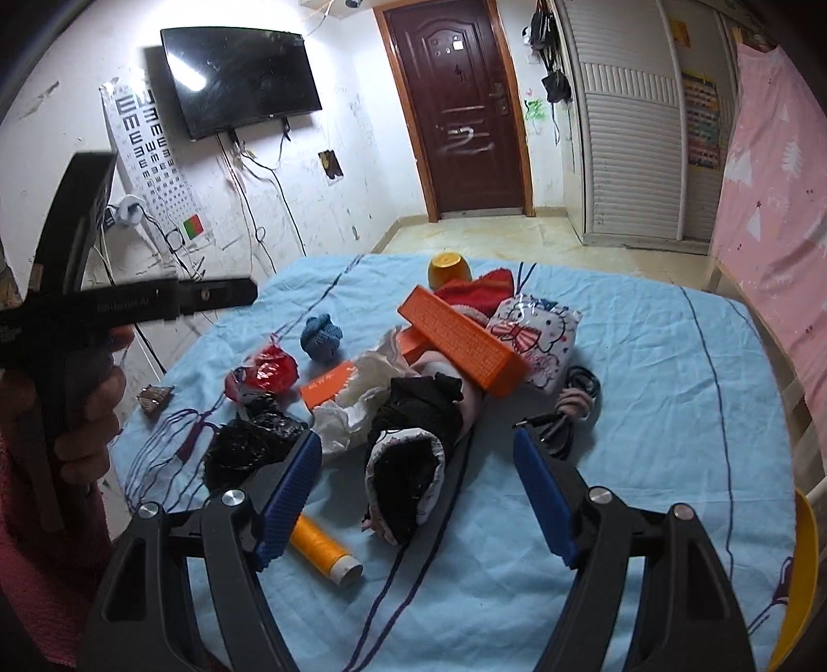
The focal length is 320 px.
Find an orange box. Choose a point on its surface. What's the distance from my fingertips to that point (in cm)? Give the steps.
Where the fingertips would meet: pixel (417, 440), depth ≈ 12.9 cm
Orange box: pixel (498, 369), depth ≈ 15.4 cm
Forward = object depth - fingertip depth = 15.4 - 12.9 = 2.5 cm
Right of the fingertips ≈ 4.0 cm
Down from the fingertips ≈ -2.8 cm
Distance = √(forward² + right² + down²) = √(2.5² + 4.0² + (-2.8)²) = 5.5 cm
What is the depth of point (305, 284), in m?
0.362
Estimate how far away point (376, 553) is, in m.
0.129
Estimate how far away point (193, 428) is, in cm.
21.7
